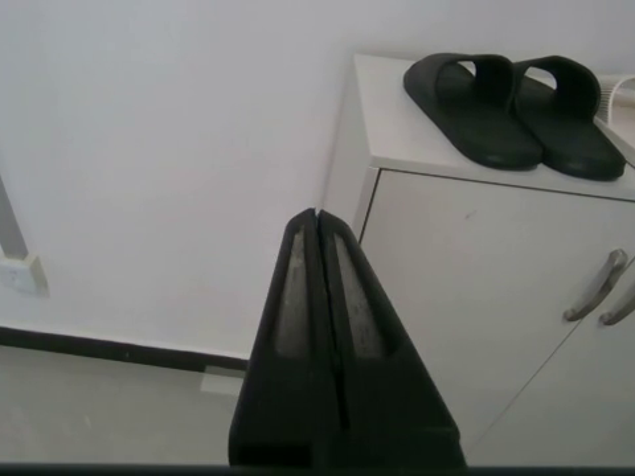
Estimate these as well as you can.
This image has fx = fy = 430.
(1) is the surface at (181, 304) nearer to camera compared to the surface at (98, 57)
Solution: nope
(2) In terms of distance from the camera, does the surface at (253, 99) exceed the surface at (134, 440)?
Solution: nope
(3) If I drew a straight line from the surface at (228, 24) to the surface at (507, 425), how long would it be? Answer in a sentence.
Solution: The segment joining the surface at (228, 24) and the surface at (507, 425) has a length of 70.3 centimeters.
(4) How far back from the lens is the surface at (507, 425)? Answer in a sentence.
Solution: The surface at (507, 425) has a depth from the camera of 64.4 centimeters.
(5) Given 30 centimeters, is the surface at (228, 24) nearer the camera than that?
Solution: nope
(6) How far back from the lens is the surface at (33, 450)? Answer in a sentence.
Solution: From the lens, the surface at (33, 450) is about 84.3 centimeters away.
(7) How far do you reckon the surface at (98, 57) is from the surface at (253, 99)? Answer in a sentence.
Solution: The distance separating the surface at (98, 57) and the surface at (253, 99) is roughly 23.4 centimeters.
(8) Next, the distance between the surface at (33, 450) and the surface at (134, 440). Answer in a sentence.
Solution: The surface at (134, 440) lies at a distance from the surface at (33, 450) of about 20.8 centimeters.
